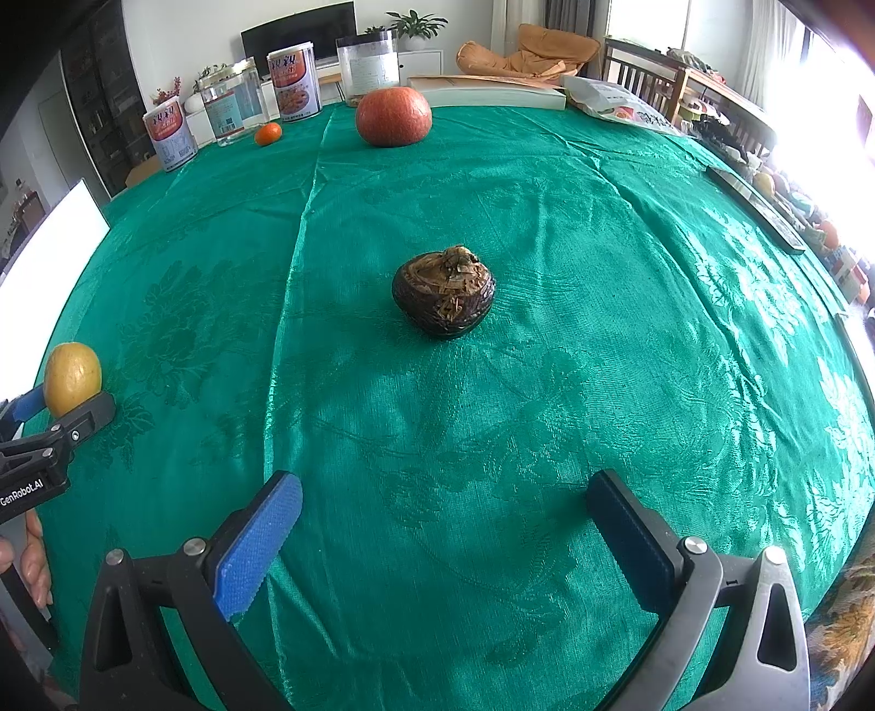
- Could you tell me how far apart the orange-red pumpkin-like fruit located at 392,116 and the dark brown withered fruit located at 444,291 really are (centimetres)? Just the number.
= 21.1
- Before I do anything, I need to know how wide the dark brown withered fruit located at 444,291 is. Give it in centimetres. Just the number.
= 3.6
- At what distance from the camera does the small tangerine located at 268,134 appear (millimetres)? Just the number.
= 281
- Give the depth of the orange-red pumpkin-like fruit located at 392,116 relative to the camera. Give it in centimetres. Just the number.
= 21.7
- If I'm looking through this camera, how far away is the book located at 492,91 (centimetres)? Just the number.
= 31.3
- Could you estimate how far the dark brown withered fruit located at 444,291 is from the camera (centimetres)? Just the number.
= 12.3
